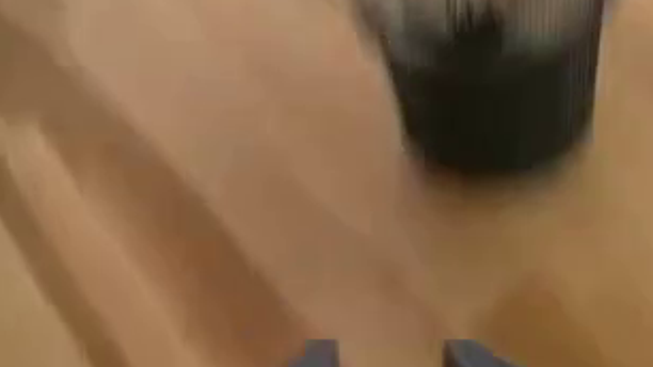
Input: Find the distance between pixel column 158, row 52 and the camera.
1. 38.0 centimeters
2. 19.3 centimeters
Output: 1
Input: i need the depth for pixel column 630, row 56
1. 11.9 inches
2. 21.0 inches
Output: 1
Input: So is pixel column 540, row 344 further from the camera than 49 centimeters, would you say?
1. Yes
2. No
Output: 2
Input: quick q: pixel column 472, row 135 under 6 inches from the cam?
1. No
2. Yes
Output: 1
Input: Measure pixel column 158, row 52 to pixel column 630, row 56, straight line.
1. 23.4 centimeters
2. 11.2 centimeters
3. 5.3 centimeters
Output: 1
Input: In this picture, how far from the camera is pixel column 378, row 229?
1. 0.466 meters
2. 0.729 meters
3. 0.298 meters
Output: 3
